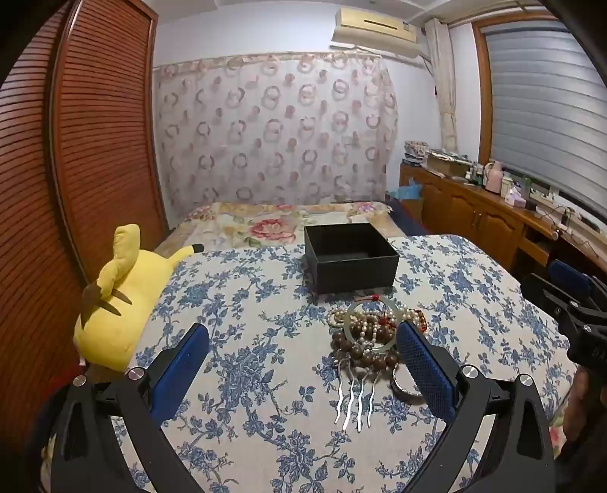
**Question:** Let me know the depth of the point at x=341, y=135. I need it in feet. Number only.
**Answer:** 6.4

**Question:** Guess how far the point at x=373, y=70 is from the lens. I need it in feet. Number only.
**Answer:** 5.4

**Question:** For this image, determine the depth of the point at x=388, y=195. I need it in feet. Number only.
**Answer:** 6.8

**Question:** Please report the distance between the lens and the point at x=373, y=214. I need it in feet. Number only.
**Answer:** 4.6

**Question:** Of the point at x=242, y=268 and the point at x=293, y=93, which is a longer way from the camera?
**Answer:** point at x=293, y=93

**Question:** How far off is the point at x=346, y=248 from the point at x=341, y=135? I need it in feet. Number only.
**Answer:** 6.3

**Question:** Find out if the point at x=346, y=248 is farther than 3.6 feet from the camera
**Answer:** No.

